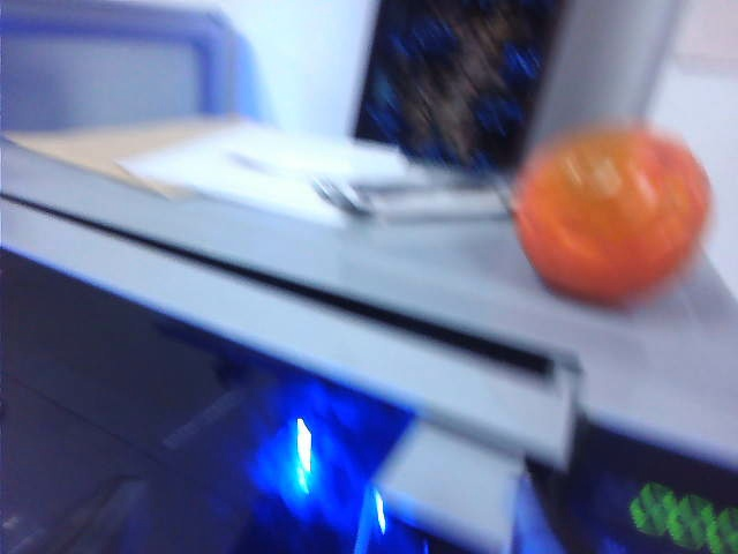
Looking through the camera, the spot at pixel (589, 296) is about 0.218 meters away.
The spot at pixel (208, 169) lies at roughly 0.335 meters from the camera.
In this photo, of the spot at pixel (40, 169) and the spot at pixel (135, 516), the more distant one is the spot at pixel (40, 169).
